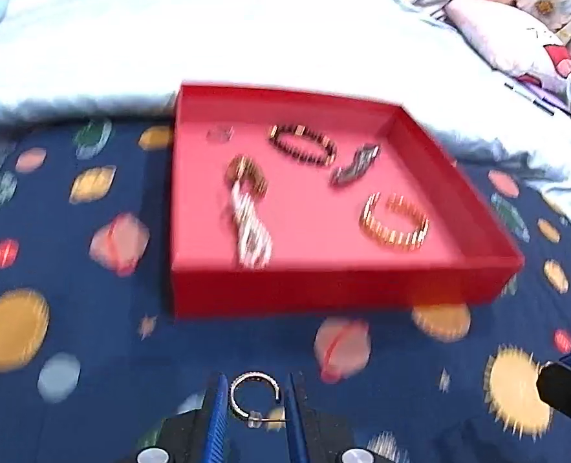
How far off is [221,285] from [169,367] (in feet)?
0.18

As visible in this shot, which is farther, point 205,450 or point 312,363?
point 312,363

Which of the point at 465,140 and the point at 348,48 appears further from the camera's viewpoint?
the point at 348,48

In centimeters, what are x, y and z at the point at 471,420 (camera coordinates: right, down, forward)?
(11.9, 11.4, 20.9)

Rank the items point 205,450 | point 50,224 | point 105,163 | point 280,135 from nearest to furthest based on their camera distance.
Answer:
1. point 205,450
2. point 50,224
3. point 105,163
4. point 280,135

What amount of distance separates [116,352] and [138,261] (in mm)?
69

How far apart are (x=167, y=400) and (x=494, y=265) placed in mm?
223

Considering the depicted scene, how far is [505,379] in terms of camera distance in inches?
9.29

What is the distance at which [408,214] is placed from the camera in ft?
1.14

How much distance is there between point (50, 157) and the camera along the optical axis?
1.068ft

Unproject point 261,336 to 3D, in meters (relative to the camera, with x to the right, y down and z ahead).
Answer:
(-0.014, 0.062, 0.228)

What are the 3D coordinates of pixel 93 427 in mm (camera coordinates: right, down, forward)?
(-97, 97, 166)

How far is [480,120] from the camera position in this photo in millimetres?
505

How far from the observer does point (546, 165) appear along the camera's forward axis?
0.51 m

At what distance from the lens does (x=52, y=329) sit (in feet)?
0.66

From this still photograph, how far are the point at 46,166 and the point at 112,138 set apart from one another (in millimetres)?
73

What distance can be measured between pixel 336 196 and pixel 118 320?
0.21 m

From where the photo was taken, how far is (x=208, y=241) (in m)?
0.28

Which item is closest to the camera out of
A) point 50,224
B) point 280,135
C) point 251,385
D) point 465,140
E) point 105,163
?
point 251,385

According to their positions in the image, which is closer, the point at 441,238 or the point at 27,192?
the point at 27,192

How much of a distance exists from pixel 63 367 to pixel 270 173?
0.23 metres

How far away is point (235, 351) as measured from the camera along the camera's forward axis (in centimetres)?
21.7

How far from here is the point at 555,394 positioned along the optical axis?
0.13 m
